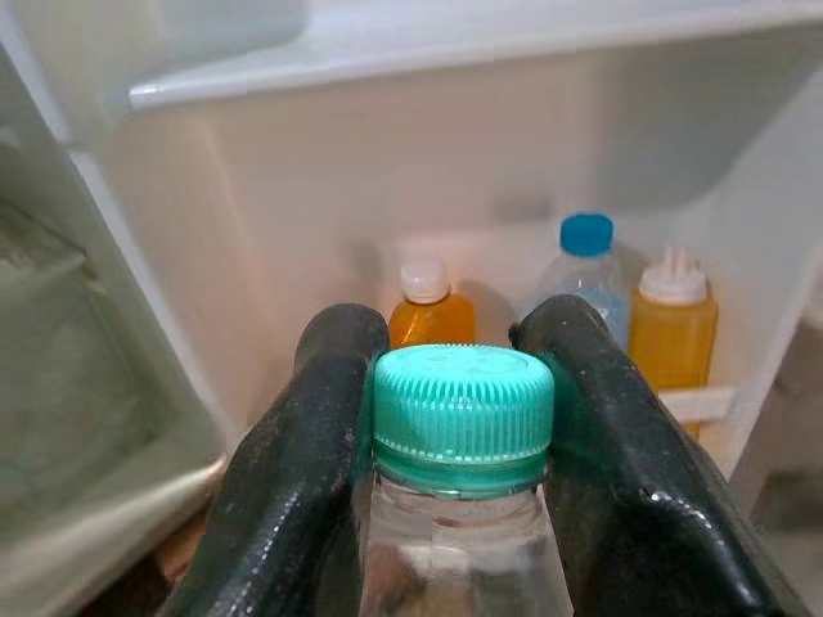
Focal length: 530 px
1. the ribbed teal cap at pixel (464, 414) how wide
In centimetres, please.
around 2.6 cm
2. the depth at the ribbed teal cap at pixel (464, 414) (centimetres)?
around 7.0 cm
